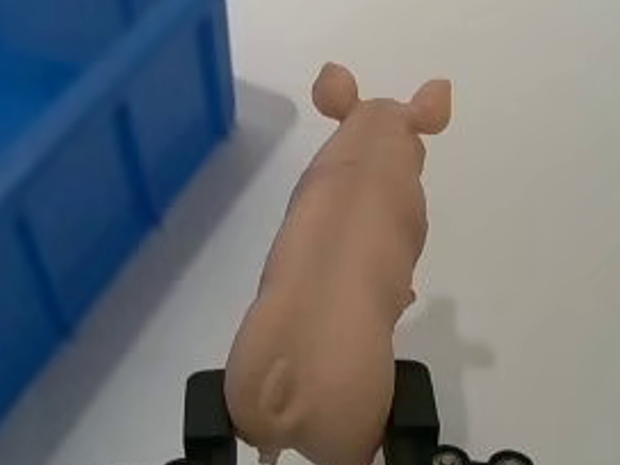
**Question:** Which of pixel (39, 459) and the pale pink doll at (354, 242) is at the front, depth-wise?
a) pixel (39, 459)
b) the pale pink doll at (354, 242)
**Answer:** b

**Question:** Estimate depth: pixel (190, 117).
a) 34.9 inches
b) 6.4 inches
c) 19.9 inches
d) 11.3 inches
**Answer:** d

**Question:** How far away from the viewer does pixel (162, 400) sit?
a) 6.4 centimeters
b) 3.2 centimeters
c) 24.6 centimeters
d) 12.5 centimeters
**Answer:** c

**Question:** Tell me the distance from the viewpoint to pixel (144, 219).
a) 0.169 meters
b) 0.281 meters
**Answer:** b

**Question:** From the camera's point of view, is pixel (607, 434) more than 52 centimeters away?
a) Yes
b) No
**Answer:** b

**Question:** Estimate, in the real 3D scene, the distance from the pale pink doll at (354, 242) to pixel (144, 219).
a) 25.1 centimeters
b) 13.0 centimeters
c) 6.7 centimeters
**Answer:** b

